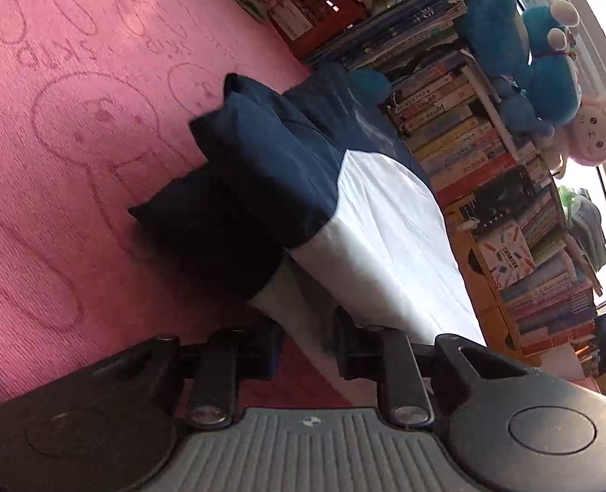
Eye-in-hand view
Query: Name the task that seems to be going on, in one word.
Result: Folding
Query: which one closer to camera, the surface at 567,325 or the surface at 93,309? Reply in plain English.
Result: Between the surface at 567,325 and the surface at 93,309, the one closer to the camera is the surface at 93,309.
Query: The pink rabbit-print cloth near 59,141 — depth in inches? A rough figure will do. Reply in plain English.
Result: The camera sees the pink rabbit-print cloth near 59,141 at a depth of 4 inches.
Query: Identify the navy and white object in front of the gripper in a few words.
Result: A piece of fabric, possibly clothing
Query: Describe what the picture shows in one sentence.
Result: A black gripper is at a navy and white piece of fabric on a pink surface with cartoon outlines, with shelves of books and plush toys in the background.
